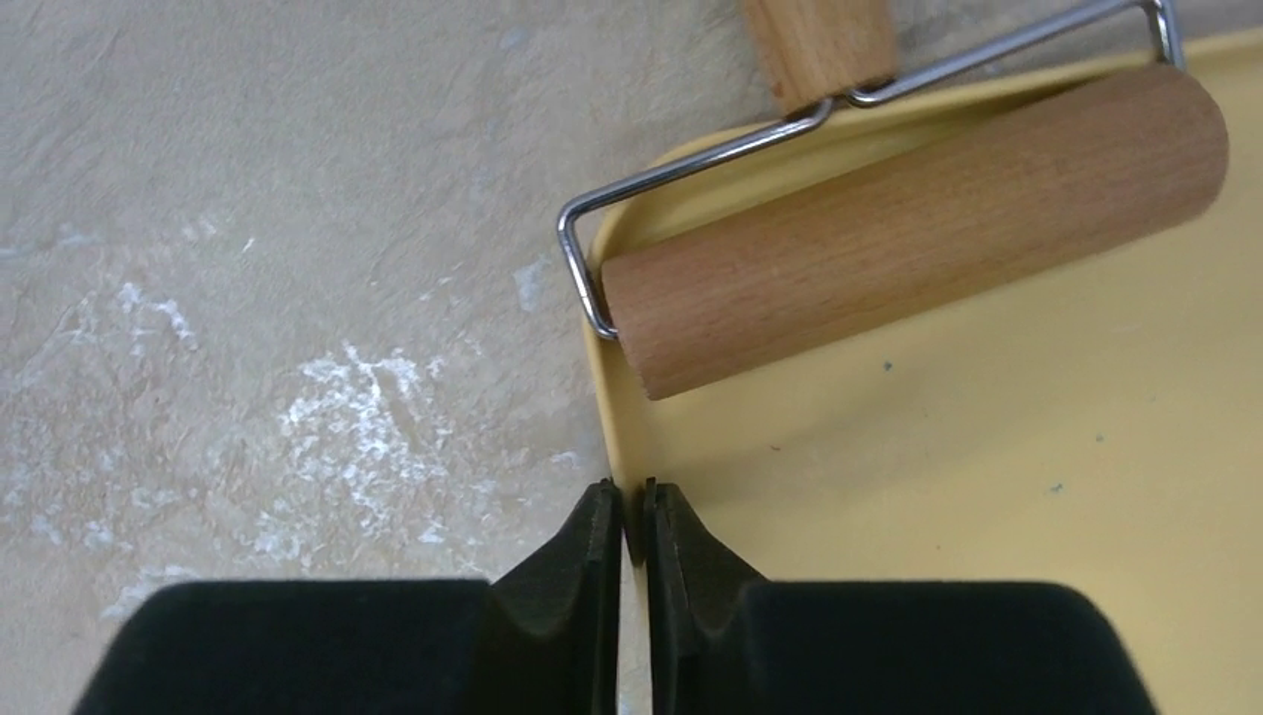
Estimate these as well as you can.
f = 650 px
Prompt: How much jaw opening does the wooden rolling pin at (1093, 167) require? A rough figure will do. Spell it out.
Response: twenty-eight millimetres

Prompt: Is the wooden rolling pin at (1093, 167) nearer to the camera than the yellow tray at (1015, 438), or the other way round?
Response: the wooden rolling pin

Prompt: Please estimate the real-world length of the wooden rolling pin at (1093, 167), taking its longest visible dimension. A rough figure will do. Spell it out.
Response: one hundred ten millimetres

